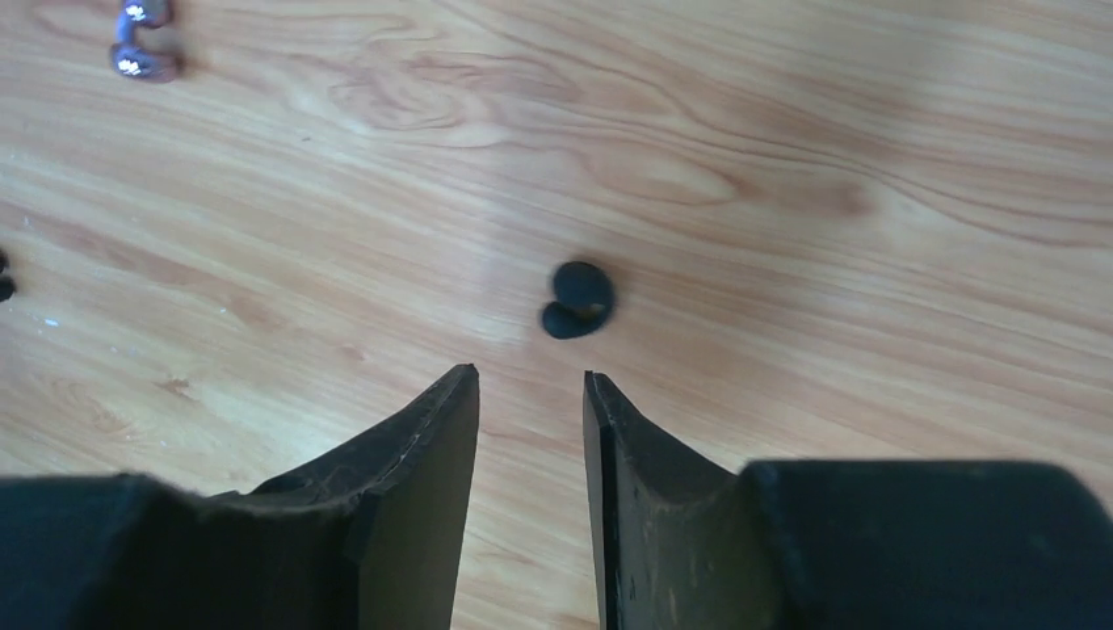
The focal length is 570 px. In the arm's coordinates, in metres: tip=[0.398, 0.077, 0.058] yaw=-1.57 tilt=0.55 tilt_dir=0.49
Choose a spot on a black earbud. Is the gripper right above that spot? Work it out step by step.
Black earbud: pixel (574, 315)
Spot straight below the gripper: (563, 326)
Gap right in the image ~ 0.003 m
Gap up in the image ~ 0.003 m
Image right, in the arm's axes = (cos(yaw), sin(yaw)) = (cos(-1.57), sin(-1.57)) = (0.001, -1.000)
Image up, in the arm's axes = (-sin(yaw), cos(yaw)) = (1.000, 0.001)
Move = gap right * image right + gap up * image up = 0.003 * (0.001, -1.000) + 0.003 * (1.000, 0.001) = (0.003, -0.003) m
Target = tip + move = (0.398, 0.077) + (0.003, -0.003) = (0.401, 0.074) m
Distance to move = sqrt(0.003**2 + (-0.003)**2) = 0.004 m
Lined up (within 0.02 m)? 0.004 < 0.02, so yes
